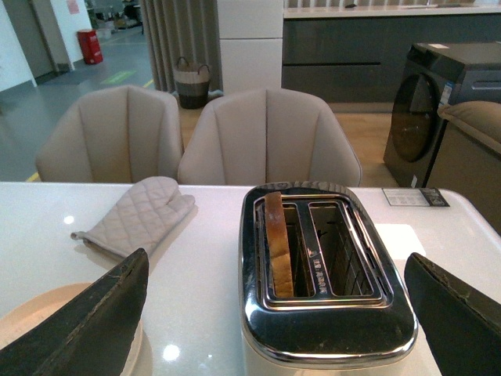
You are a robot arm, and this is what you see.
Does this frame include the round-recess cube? No
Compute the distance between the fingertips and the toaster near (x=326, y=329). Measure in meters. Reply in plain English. The distance separating the toaster near (x=326, y=329) from the fingertips is 0.18 metres.
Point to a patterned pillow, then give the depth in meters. I don't see the patterned pillow anywhere in the frame.
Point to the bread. (x=279, y=247)
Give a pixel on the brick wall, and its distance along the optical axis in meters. I don't see the brick wall anywhere in the frame.
